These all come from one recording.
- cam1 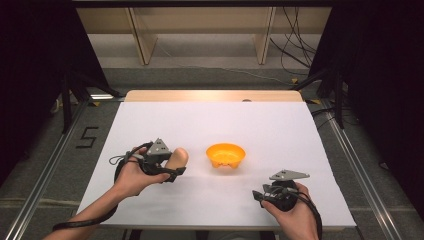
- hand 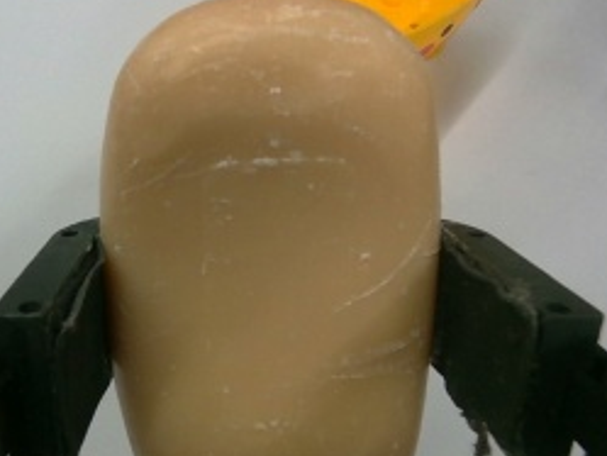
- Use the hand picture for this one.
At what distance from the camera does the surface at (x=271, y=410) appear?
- Approximately 3.2 in.
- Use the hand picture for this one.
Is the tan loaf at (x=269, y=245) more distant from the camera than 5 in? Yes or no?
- no
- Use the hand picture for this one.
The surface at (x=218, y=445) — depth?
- It's about 3.2 in away.
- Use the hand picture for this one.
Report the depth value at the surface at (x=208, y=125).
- Maybe 2.9 in.
